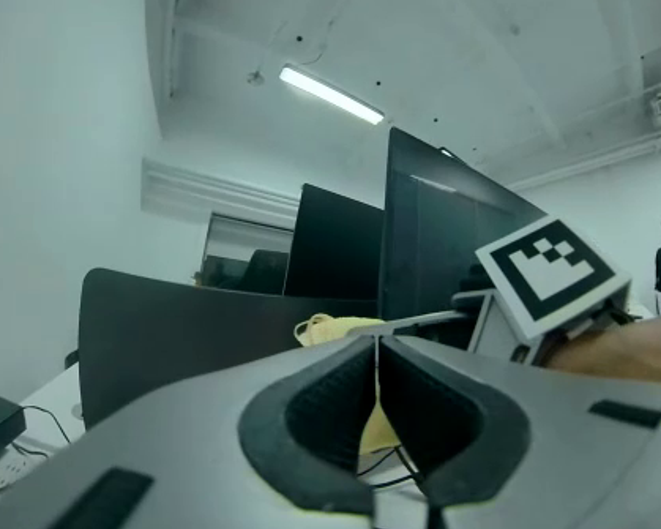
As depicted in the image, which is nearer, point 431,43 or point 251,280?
point 251,280

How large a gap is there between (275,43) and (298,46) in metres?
0.279

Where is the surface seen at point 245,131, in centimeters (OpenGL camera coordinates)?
(-130.2, 185.5, -307.7)

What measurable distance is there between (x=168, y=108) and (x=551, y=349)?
402.1 centimetres

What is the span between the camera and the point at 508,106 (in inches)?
86.49

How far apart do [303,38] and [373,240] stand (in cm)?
272.7

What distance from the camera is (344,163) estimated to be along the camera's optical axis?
3.799 metres

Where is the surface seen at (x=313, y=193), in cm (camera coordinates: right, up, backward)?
(-3.8, 14.2, -46.9)

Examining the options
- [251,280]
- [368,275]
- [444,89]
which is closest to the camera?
[368,275]

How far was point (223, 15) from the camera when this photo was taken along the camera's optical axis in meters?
1.607

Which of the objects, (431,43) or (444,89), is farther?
(444,89)

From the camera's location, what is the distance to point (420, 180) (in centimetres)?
26.5

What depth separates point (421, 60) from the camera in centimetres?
191.1

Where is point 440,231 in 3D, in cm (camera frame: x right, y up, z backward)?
(13.9, 3.9, -27.8)

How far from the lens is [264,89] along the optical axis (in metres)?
2.601

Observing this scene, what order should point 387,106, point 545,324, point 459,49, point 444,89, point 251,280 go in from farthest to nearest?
point 387,106 > point 444,89 > point 459,49 > point 251,280 > point 545,324

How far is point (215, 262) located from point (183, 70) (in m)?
2.548

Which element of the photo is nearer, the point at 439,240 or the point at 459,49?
the point at 439,240

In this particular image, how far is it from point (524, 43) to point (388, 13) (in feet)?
5.022

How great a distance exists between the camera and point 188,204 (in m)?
2.909

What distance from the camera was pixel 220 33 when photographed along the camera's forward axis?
5.546 feet

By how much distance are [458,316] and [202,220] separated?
342.7 centimetres

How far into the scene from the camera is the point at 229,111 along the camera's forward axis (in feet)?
9.695
